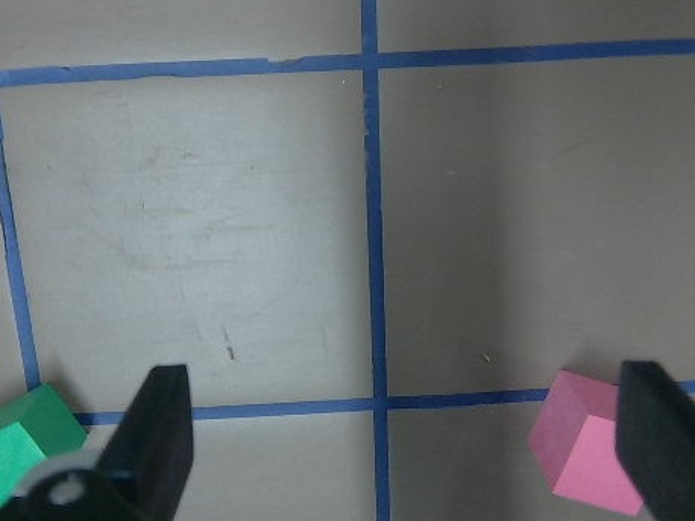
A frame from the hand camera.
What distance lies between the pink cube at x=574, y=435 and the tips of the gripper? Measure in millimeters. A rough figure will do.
337 mm
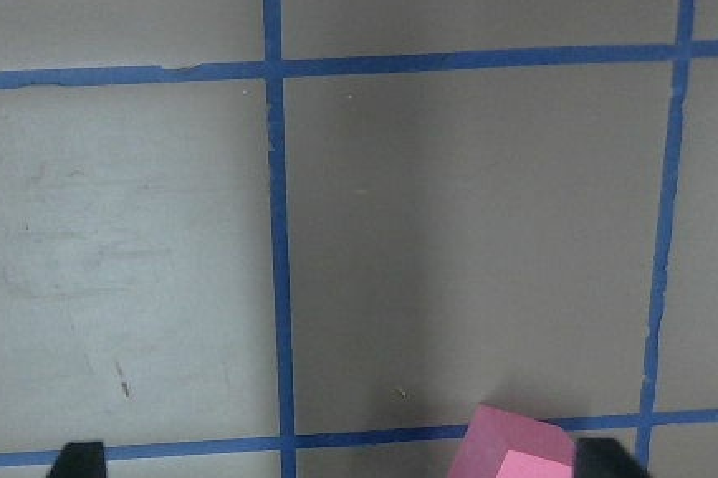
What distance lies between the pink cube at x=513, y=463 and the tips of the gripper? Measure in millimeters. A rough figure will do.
328 mm
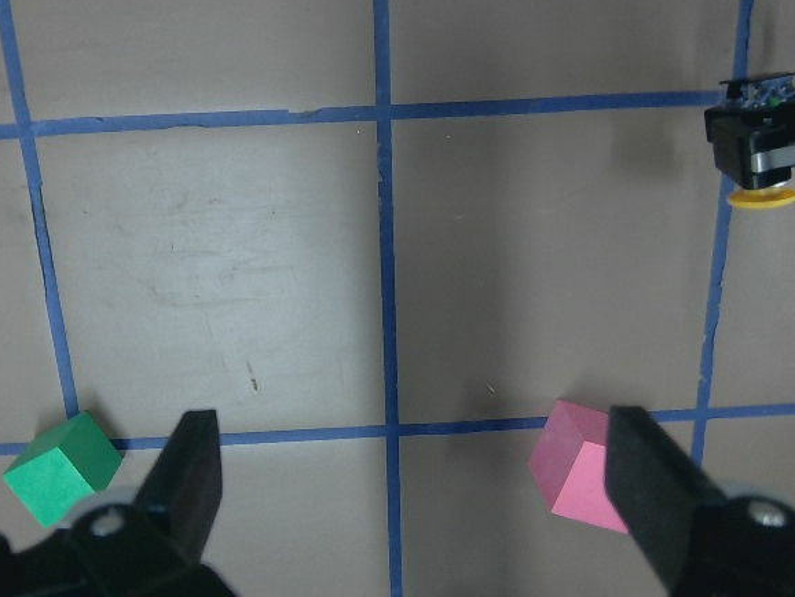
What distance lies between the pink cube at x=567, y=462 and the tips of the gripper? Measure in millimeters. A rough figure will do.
330 mm
